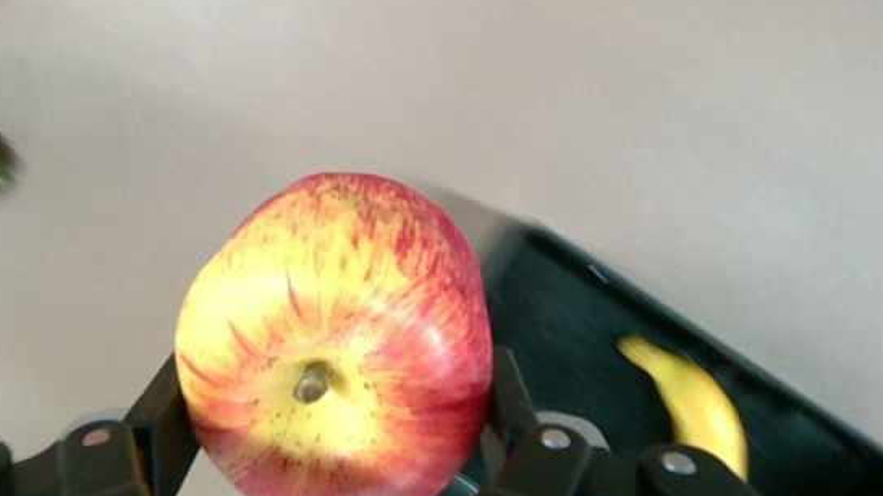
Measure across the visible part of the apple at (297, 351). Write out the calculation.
Real span ≈ 6.7 cm
Edges: (175, 351), (490, 351)
Span in the image = 490 - 175 = 315 px
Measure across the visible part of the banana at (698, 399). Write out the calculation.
Real span ≈ 3.8 cm
Edges: (671, 416), (720, 386)
Span in the image = sqrt((720 - 671)^2 + (416 - 386)^2) = 57 px
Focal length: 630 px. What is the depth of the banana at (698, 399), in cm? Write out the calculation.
Depth = focal length * real span / span in the image = 630 * 3.8 / 57 = 42.0 cm
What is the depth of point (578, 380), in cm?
45.3
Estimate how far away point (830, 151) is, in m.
0.43
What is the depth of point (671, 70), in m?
0.44
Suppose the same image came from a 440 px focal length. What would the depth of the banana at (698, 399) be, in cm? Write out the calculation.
Depth = focal length * real span / span in the image = 440 * 3.8 / 57 = 29.3 cm
